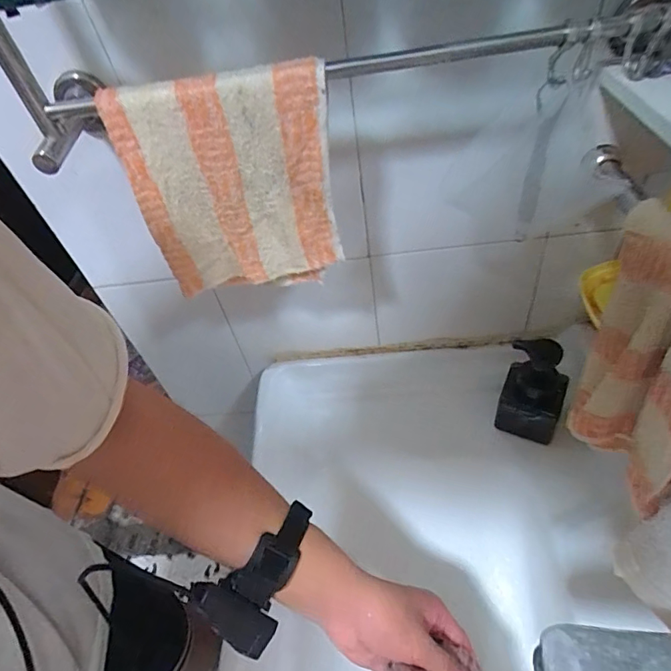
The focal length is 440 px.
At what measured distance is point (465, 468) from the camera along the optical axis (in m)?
0.565

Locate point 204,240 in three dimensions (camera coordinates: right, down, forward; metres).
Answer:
(-0.124, -0.090, 0.420)

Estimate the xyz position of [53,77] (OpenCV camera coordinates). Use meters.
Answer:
(-0.251, -0.230, 0.396)

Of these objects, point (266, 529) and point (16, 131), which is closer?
point (266, 529)

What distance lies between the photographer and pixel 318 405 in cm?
62.6

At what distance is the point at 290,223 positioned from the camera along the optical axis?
40.1cm

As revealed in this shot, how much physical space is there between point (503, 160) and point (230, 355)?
427mm

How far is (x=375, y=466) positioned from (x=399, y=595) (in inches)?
8.27

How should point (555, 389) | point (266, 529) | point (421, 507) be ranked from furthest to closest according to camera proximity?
point (421, 507)
point (555, 389)
point (266, 529)

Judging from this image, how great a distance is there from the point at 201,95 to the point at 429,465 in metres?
0.481

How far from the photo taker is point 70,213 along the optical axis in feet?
1.587

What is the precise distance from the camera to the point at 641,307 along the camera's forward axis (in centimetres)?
31.6

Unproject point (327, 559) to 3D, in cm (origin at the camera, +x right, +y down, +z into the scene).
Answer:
(-0.6, 18.5, 36.7)

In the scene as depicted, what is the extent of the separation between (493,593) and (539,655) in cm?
32.0

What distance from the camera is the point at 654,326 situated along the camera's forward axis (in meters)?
0.302

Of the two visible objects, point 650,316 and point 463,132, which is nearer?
point 650,316

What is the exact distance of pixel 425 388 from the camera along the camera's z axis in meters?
0.615

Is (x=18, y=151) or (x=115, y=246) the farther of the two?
(x=115, y=246)

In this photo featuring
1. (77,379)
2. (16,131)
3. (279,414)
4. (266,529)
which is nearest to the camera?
(77,379)

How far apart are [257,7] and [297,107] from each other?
108 mm

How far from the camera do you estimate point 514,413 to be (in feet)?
1.755

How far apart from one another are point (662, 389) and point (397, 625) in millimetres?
268

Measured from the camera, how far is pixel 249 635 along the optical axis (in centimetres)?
34.6
